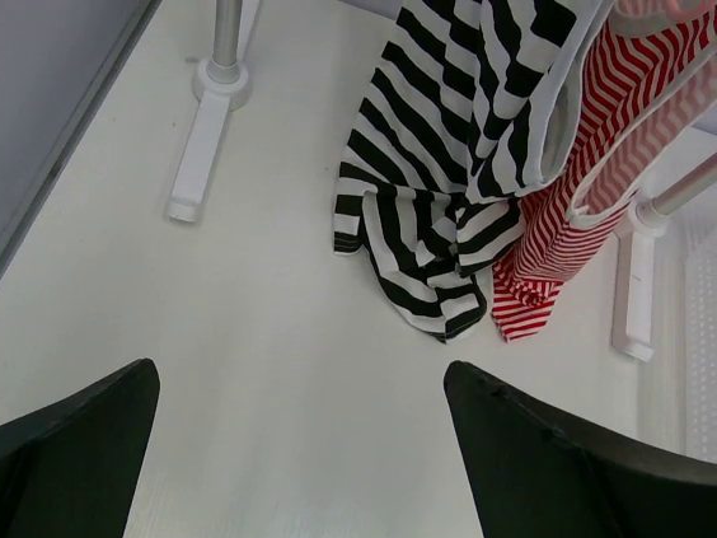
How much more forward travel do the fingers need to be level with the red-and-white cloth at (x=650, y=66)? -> 219mm.
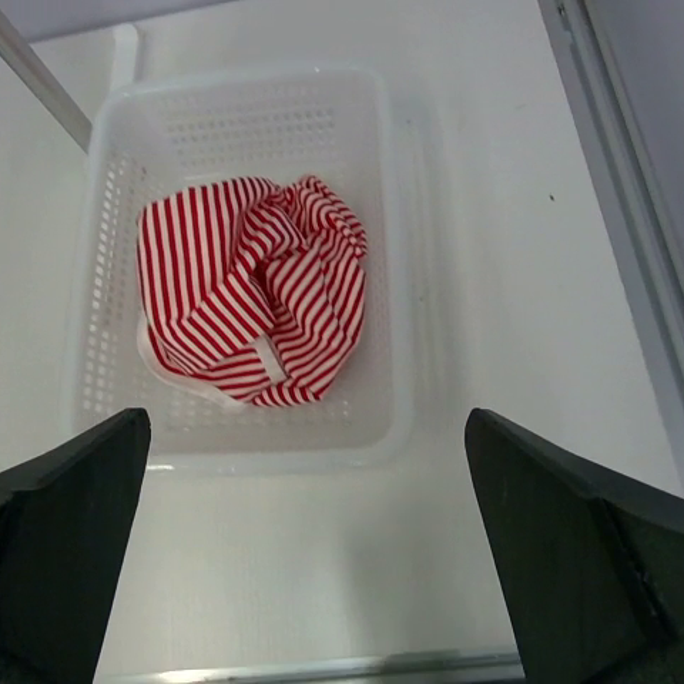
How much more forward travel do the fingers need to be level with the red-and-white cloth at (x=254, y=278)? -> 238mm.
